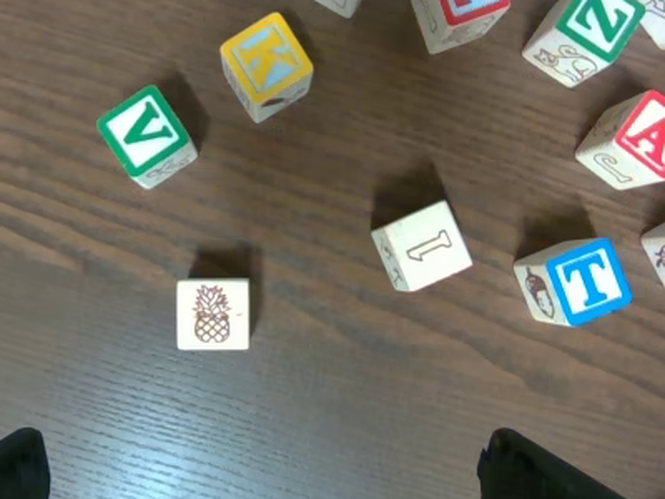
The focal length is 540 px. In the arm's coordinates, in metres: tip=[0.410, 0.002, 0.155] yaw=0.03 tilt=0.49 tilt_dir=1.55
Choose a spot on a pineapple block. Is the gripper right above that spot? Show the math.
Pineapple block: at (213, 298)
Going straight down, the gripper lands at: (249, 353)
Offset right in the picture: about -0.015 m
Offset up in the picture: about 0.026 m
Picture right, in the arm's axes = (cos(yaw), sin(yaw)) = (cos(0.03), sin(0.03)) = (1.000, 0.030)
Picture up, in the arm's axes = (-sin(yaw), cos(yaw)) = (-0.030, 1.000)
Move = offset right * picture right + offset up * picture up = -0.015 * (1.000, 0.030) + 0.026 * (-0.030, 1.000) = (-0.016, 0.026) m
New position = tip + move = (0.410, 0.002) + (-0.016, 0.026) = (0.394, 0.028) m
Distance to move = sqrt((-0.016)^2 + 0.026^2) = 0.031 m
Lined up (within 0.02 m)? 0.031 >= 0.02, so no
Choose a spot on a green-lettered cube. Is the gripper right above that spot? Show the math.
Green-lettered cube: at (143, 130)
Going straight down, the gripper lands at: (249, 353)
Offset right in the picture: about -0.045 m
Offset up in the picture: about 0.097 m
Picture right, in the arm's axes = (cos(yaw), sin(yaw)) = (cos(0.03), sin(0.03)) = (1.000, 0.030)
Picture up, in the arm's axes = (-sin(yaw), cos(yaw)) = (-0.030, 1.000)
Move = offset right * picture right + offset up * picture up = -0.045 * (1.000, 0.030) + 0.097 * (-0.030, 1.000) = (-0.048, 0.096) m
New position = tip + move = (0.410, 0.002) + (-0.048, 0.096) = (0.362, 0.098) m
Distance to move = sqrt((-0.048)^2 + 0.096^2) = 0.107 m
Lined up (within 0.02 m)? 0.107 >= 0.02, so no
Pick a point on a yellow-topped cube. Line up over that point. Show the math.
Yellow-topped cube: at (268, 69)
Going straight down, the gripper lands at: (249, 353)
Offset right in the picture: about 0.007 m
Offset up in the picture: about 0.124 m
Picture right, in the arm's axes = (cos(yaw), sin(yaw)) = (cos(0.03), sin(0.03)) = (1.000, 0.030)
Picture up, in the arm's axes = (-sin(yaw), cos(yaw)) = (-0.030, 1.000)
Move = offset right * picture right + offset up * picture up = 0.007 * (1.000, 0.030) + 0.124 * (-0.030, 1.000) = (0.003, 0.124) m
New position = tip + move = (0.410, 0.002) + (0.003, 0.124) = (0.413, 0.126) m
Distance to move = sqrt(0.003^2 + 0.124^2) = 0.124 m
Already lined up (within 0.02 m)? 0.124 >= 0.02, so no
